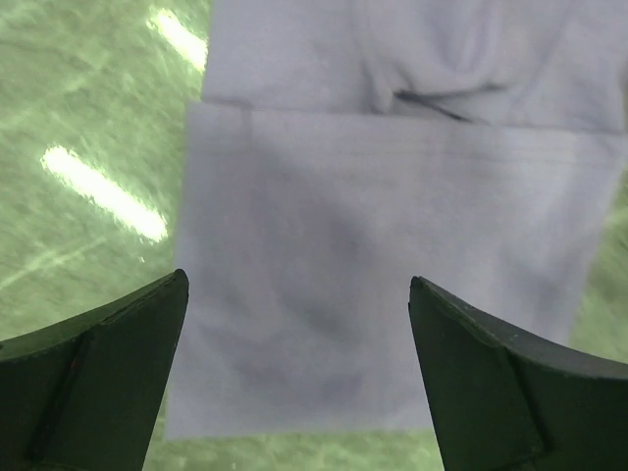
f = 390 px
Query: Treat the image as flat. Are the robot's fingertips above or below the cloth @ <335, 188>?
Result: Below.
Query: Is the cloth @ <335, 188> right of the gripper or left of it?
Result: Right.
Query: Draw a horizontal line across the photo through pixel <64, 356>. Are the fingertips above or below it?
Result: Above.
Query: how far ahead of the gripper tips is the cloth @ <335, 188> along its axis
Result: About 3.3 inches.
